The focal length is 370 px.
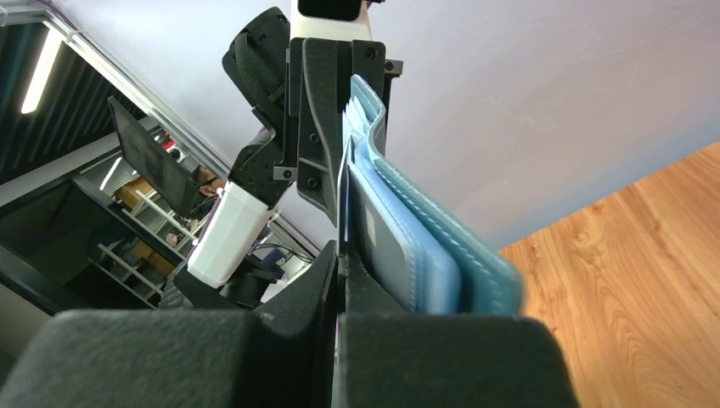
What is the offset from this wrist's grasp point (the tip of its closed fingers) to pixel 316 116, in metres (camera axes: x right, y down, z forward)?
(-0.017, -0.069, 0.063)

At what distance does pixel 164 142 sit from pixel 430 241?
82.5 centimetres

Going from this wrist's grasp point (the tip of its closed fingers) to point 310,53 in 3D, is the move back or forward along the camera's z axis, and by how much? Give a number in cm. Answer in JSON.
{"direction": "forward", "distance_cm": 7.3}

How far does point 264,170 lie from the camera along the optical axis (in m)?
0.365

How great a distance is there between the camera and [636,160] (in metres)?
0.592

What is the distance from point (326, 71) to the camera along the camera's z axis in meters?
0.223

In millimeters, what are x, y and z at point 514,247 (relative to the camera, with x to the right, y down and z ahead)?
(295, 86, 679)

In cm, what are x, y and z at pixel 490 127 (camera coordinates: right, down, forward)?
(23.0, -12.8, 62.6)

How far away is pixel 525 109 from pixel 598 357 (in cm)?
37.6

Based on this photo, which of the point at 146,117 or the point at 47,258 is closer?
the point at 146,117

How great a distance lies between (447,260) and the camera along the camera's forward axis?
0.250 feet

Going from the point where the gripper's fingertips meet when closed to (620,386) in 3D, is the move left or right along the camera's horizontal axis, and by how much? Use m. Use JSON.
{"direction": "right", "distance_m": 0.291}

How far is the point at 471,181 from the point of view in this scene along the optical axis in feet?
2.252

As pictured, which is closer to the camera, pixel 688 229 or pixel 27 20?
pixel 688 229

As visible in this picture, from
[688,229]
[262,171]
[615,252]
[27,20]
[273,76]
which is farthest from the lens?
[27,20]

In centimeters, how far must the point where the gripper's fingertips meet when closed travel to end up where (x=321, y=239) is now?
69.9

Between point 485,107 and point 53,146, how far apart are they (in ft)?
14.580

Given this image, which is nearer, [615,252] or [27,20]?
[615,252]

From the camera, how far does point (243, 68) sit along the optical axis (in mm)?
310

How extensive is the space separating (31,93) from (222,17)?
3.139m

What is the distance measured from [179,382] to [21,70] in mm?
3702

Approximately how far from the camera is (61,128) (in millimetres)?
3518

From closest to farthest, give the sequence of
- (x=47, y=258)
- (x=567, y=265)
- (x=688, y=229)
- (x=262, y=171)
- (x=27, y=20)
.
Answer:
(x=262, y=171)
(x=688, y=229)
(x=567, y=265)
(x=27, y=20)
(x=47, y=258)

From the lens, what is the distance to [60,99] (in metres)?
3.210

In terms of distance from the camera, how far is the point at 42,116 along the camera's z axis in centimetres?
316.5

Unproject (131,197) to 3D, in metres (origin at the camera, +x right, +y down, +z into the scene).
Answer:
(-2.560, -0.048, 4.119)

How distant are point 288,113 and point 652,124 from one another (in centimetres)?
59.9
